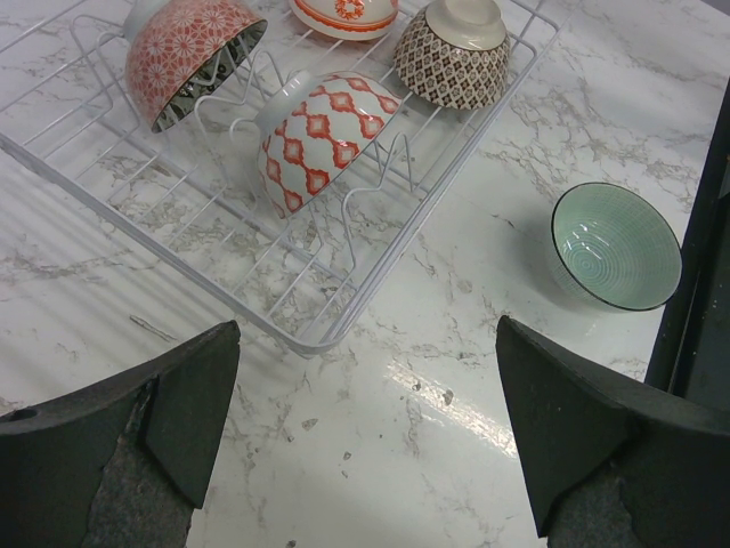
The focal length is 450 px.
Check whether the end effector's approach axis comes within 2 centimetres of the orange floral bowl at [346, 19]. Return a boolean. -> false
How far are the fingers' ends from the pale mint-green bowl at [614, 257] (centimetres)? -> Around 32.0 centimetres to the pale mint-green bowl at [614, 257].
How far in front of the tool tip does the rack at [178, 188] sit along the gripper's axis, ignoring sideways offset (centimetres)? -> 20.7 centimetres more.
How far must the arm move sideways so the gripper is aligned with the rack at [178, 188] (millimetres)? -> Best guess: 156 millimetres left.
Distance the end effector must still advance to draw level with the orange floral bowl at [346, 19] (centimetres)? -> Still 37.3 centimetres.
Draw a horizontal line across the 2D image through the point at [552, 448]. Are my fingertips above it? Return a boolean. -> True.
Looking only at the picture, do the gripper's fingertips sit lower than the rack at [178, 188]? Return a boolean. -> True.
